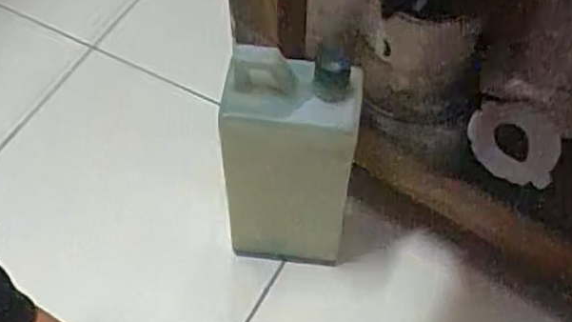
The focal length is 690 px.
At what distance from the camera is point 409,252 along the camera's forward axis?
0.600 m

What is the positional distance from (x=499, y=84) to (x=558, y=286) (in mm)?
181

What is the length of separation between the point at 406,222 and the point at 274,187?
5.14 inches

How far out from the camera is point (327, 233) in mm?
561

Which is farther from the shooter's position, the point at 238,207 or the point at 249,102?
the point at 238,207

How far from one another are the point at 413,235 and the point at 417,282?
5.0cm

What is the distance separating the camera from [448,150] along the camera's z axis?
21.11 inches

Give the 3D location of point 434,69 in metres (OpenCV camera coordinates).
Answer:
(0.105, -0.064, 0.494)

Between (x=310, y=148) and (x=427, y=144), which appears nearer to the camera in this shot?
(x=310, y=148)

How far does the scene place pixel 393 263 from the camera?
61.0 centimetres

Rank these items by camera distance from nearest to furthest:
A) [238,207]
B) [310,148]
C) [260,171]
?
[310,148] → [260,171] → [238,207]

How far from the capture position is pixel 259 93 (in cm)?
48.5

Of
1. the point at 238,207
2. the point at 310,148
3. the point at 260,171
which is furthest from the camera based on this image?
the point at 238,207

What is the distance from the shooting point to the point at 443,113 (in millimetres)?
519

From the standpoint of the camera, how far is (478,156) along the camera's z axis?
1.736ft

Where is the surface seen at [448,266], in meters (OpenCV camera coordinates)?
(0.142, 0.091, 0.593)

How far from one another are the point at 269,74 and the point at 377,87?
0.331 feet

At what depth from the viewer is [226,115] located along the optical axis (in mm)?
468

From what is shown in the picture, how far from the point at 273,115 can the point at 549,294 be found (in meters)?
0.282

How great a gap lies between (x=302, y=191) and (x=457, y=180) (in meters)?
0.126

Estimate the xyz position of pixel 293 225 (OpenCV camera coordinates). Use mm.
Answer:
(6, 53, 562)

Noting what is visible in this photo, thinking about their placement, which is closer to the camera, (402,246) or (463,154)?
(463,154)

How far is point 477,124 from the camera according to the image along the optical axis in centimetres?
51.7
